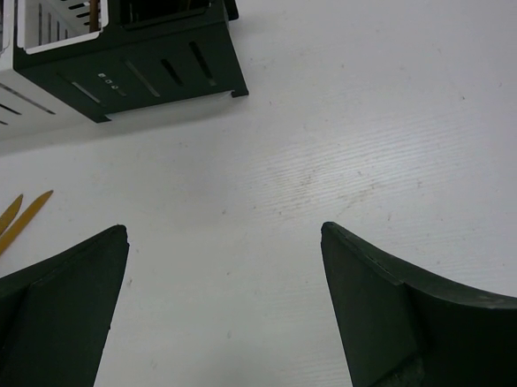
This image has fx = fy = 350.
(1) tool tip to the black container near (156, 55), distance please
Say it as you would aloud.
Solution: twenty-one centimetres
